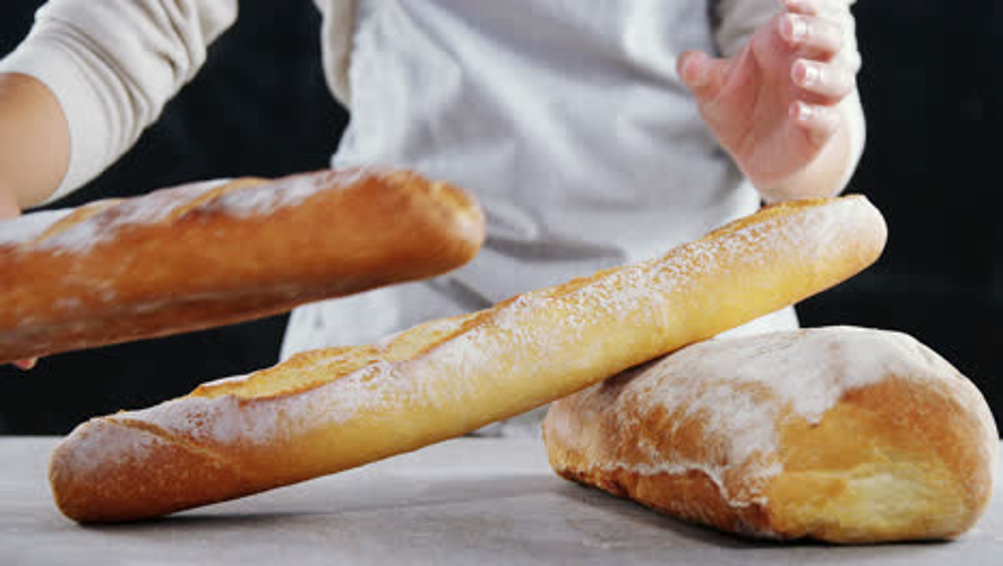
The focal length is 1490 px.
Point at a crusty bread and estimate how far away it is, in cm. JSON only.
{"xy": [455, 371], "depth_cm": 82.0}
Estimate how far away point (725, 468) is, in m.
0.78
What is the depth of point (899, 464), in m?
0.76
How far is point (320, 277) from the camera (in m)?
0.72
